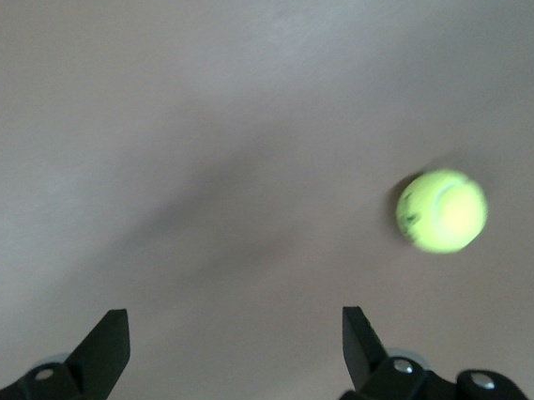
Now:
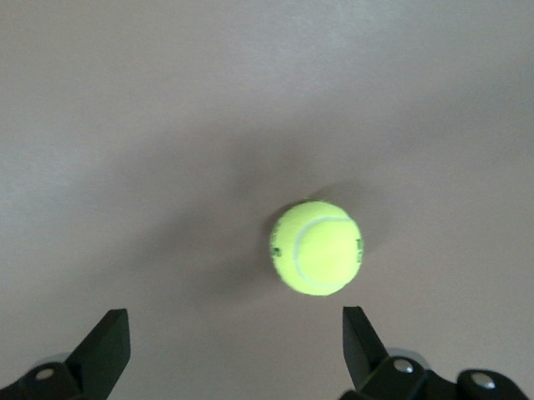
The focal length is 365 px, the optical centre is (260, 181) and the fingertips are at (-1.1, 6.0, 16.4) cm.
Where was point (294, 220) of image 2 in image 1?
[425, 188]
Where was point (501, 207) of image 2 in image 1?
out of view
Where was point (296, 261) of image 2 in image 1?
[433, 223]
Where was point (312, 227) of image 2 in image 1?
[446, 191]
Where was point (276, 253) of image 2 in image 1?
[414, 218]
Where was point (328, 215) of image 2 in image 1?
[456, 179]
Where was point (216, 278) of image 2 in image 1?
[348, 252]
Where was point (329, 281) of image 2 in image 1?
[460, 237]
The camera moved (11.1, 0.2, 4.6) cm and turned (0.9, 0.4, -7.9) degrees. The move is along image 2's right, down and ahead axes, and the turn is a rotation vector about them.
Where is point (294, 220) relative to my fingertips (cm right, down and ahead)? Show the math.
Match in image 1: (425, 188)
Lens distortion: small
Without the rotation = (425, 188) rotated by (-0.9, -0.4, 7.9) degrees = (419, 216)
Disparity in x = 419 − 294 = 125 px
Pixels from centre = 419 − 260 = 159 px
Depth = (focal length × move right − pixels from centre × move ahead) / disparity = (365 × 11.1 − 159 × 4.6) / 125 = (4051.5 − 731.4) / 125 = 3320.1 / 125 = 26.6 cm
Right of the camera = (x − centre x) × depth / focal length = (294 − 260) × 26.6 / 365 = 2.5 cm
Down from the camera = (y − centre y) × depth / focal length = (220 − 181) × 26.6 / 365 = 2.8 cm
Offset = (right, down, depth) − fingertips = (2.5, 2.8, 26.6) − (-1.1, 6.0, 16.4) = (3.6, -3.2, 10.2) cm
Would the fingertips close on that exact spot? no
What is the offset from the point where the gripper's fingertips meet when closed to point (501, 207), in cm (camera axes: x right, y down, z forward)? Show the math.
Match in image 1: out of view, so can't triangulate
Depth by eye ≈ 29.3 cm
Right of the camera ≈ 19.6 cm
Down from the camera ≈ 2.1 cm
Offset = (right, down, depth) − fingertips = (19.6, 2.1, 29.3) − (-1.1, 6.0, 16.4) = (20.7, -3.9, 12.9) cm
Would the fingertips close on that exact spot? no
